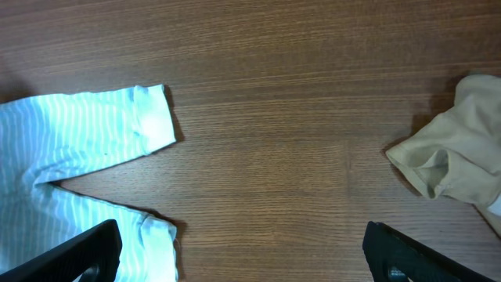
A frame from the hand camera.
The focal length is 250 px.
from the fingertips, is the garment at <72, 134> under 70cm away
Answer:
yes
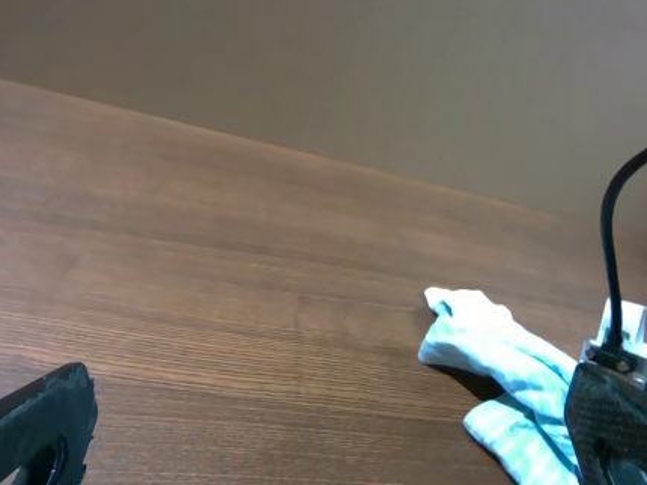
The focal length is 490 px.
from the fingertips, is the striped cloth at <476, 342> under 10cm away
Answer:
no
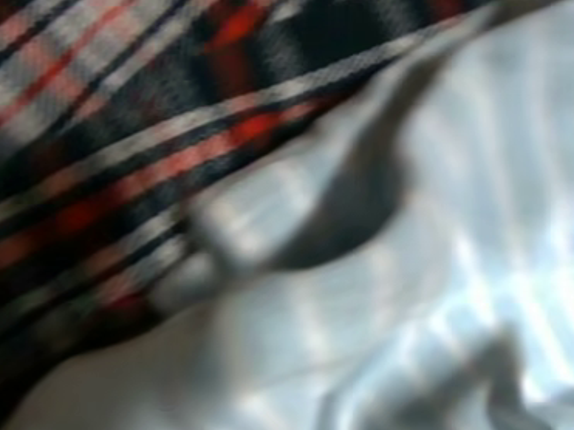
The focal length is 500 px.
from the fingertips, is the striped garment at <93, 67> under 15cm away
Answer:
yes
